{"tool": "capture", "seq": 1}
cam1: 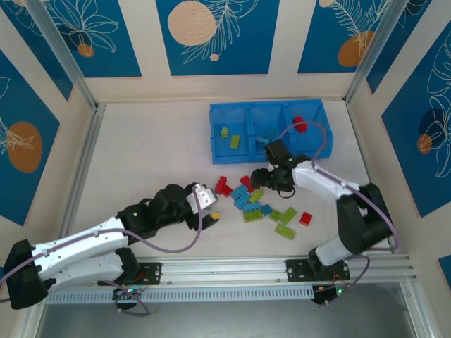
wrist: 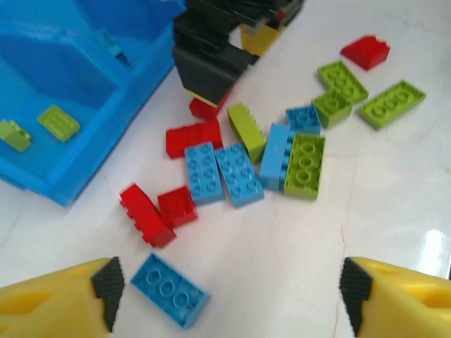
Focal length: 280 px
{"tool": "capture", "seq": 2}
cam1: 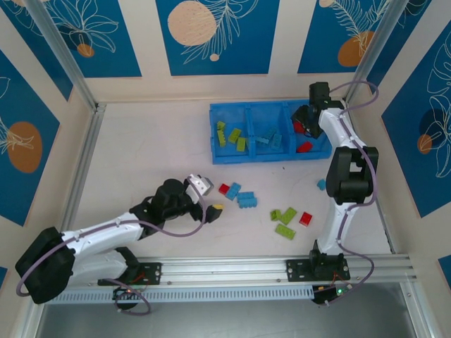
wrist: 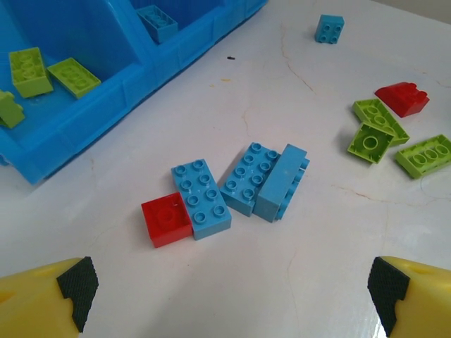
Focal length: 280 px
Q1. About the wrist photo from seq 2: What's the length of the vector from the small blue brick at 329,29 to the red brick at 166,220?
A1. 35.9 cm.

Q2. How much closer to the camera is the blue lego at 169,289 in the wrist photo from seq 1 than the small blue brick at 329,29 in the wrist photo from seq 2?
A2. 16.1 cm.

